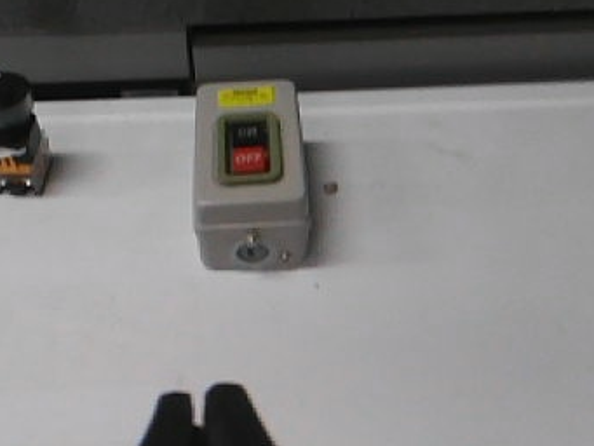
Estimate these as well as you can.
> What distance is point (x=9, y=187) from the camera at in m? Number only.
0.483
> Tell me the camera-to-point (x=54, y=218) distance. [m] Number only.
0.475
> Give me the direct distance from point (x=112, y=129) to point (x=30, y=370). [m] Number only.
0.184
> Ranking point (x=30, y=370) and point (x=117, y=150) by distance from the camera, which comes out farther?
point (x=117, y=150)
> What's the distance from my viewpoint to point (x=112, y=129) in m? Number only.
0.532
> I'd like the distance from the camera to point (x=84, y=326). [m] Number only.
0.422
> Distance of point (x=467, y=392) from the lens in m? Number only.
0.399
